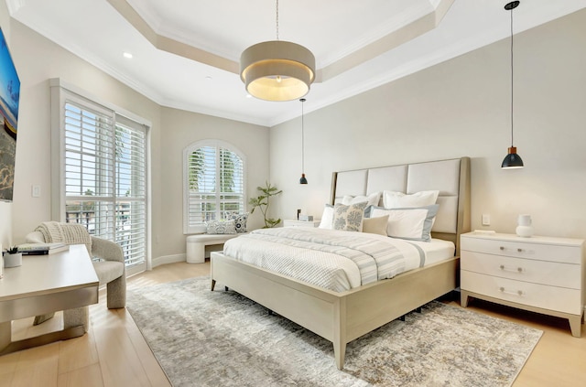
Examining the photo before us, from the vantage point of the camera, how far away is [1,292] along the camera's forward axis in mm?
1072

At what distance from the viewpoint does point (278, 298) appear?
2.32 metres

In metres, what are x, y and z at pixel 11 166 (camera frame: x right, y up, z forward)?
(-2.07, 0.20, 2.07)

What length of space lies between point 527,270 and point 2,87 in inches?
161

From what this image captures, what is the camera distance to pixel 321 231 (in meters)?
3.14

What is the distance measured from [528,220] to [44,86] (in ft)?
15.8

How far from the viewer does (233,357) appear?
77.1 inches

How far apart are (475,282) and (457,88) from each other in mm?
2163

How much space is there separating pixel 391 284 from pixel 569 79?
8.19 ft

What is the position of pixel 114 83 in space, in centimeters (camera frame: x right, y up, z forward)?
(-238, 147, 377)

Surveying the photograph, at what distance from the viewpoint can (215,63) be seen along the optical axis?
3645 millimetres

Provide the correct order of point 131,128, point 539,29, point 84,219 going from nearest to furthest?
point 539,29 < point 84,219 < point 131,128

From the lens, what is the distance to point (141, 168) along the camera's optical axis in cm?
443

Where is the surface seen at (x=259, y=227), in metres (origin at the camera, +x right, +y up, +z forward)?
(-0.72, -0.73, 6.07)

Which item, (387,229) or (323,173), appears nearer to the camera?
(387,229)

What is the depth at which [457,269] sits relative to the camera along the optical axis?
9.77 feet

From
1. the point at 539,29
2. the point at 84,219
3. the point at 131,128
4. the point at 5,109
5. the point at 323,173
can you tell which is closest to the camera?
the point at 5,109

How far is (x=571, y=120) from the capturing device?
8.34 feet

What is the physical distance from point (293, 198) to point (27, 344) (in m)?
4.18

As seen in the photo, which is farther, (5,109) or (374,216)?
(374,216)

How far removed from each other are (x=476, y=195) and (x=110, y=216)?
4483 millimetres

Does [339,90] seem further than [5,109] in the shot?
Yes

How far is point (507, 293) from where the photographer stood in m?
2.52
